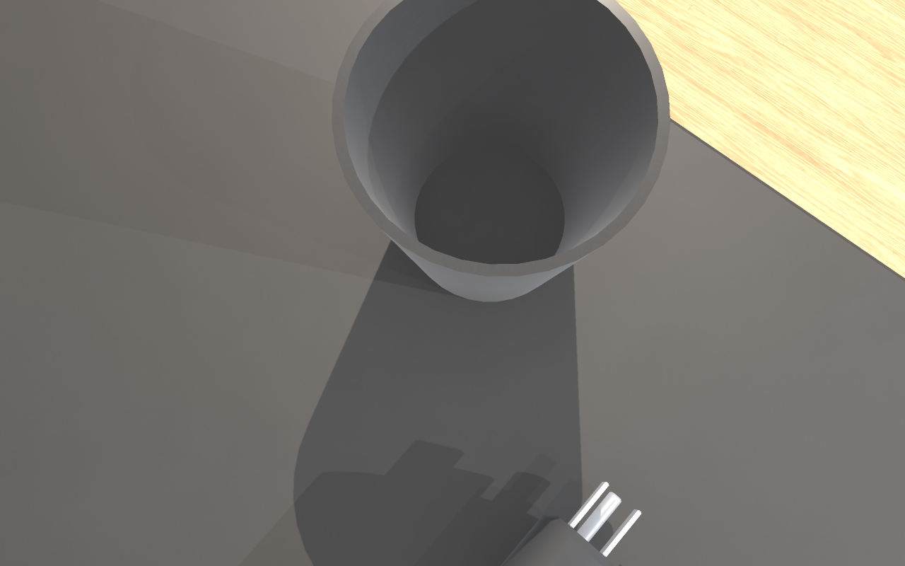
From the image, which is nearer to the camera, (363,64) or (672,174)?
(363,64)

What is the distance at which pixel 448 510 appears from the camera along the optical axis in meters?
0.304

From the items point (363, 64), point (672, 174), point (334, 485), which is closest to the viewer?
point (363, 64)

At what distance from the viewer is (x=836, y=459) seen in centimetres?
30.6

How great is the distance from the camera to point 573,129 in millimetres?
287

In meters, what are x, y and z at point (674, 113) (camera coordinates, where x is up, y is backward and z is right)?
(0.202, -1.094, 0.264)

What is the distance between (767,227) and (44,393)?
0.841ft

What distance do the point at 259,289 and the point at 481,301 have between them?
7.7 cm

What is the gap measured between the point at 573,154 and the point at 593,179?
0.056ft

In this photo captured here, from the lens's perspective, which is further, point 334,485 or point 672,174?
point 672,174

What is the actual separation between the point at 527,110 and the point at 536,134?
0.013 metres

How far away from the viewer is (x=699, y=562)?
0.300m

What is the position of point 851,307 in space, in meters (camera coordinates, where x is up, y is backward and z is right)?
(-0.008, -0.316, 0.137)

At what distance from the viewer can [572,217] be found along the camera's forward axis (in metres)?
0.308

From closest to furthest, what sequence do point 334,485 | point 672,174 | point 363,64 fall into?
point 363,64, point 334,485, point 672,174

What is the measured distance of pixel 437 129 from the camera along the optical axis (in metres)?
0.302

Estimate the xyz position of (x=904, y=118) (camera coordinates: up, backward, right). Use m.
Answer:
(0.195, -1.090, 0.537)

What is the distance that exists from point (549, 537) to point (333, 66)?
182mm

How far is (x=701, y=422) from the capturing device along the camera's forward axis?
1.013 feet

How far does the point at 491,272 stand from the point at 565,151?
9.6cm

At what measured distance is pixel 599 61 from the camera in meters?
0.250

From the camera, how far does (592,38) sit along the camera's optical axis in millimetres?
245
